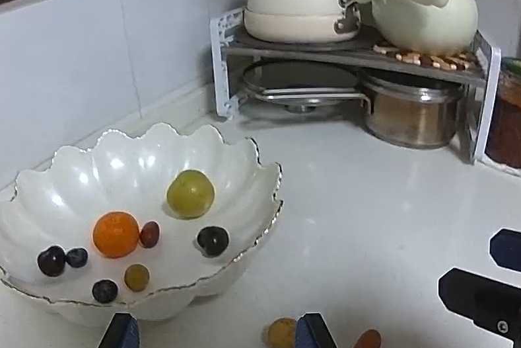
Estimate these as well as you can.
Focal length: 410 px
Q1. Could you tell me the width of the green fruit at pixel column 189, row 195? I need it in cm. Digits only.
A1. 4.9

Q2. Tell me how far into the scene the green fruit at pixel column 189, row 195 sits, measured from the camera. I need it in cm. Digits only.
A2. 40.2

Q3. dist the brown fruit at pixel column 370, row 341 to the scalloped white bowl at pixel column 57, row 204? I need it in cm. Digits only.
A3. 34.6

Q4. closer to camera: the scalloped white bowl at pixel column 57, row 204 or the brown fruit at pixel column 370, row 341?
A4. brown fruit

